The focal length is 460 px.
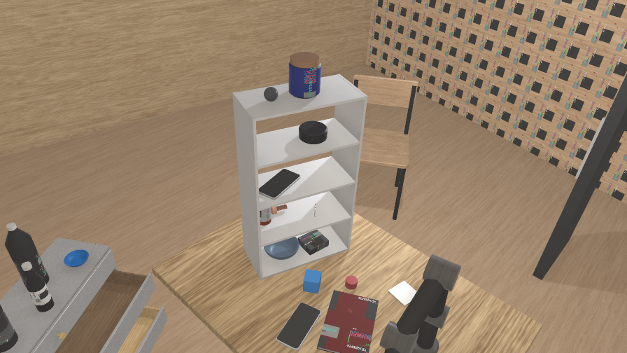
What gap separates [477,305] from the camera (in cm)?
145.4

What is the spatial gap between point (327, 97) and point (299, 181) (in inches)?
11.99

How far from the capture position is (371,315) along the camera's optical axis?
139.6cm

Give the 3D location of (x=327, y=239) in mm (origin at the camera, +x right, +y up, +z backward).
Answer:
(52, -226, -1660)

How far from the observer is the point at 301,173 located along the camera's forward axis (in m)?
1.476

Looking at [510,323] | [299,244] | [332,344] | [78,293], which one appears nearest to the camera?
[332,344]

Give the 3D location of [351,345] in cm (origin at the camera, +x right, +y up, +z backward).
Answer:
(10.9, -48.2, -131.0)

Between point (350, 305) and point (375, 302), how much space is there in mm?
81

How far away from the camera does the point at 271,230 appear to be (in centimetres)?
147.0

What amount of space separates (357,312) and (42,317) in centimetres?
122.2

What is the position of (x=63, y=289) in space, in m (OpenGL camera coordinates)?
(-1.011, -0.457, -1.856)

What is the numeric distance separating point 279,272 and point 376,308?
0.339 metres

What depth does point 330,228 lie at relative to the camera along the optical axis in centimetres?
170.6

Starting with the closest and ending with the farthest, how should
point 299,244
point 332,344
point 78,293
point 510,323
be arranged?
1. point 332,344
2. point 510,323
3. point 299,244
4. point 78,293

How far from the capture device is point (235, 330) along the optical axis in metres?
1.350

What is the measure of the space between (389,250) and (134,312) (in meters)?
1.148

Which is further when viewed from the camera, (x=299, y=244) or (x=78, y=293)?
(x=78, y=293)

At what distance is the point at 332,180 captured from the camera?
145.2cm

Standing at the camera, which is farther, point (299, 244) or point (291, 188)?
point (299, 244)

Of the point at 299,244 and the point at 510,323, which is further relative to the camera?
the point at 299,244

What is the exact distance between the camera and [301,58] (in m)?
1.213

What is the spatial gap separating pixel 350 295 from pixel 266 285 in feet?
0.901

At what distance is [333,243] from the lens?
1644mm
